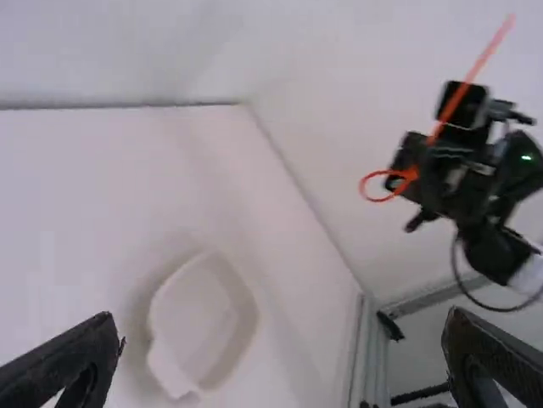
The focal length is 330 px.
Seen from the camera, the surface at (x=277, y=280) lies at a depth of 670 millimeters.
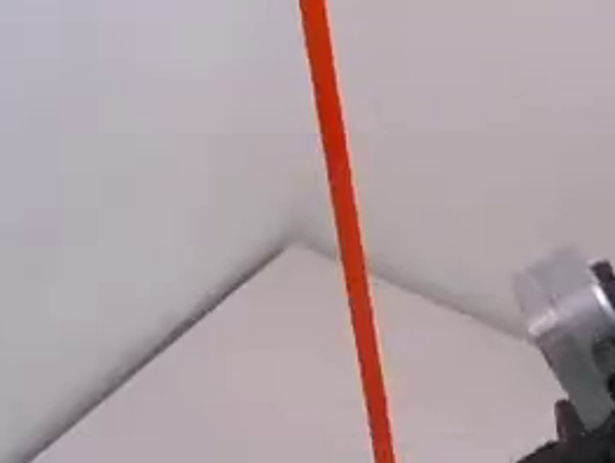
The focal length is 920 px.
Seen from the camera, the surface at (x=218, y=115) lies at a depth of 833 millimeters.
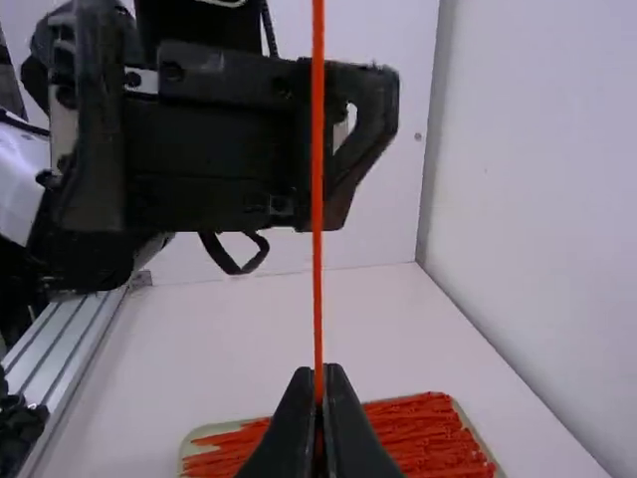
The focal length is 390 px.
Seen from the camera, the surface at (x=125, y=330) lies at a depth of 709 millimeters.
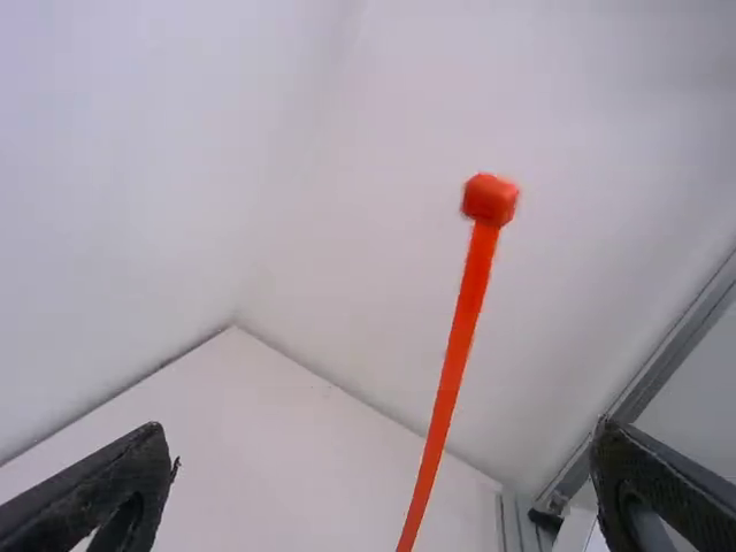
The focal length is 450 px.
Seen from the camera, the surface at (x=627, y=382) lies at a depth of 857 millimeters.
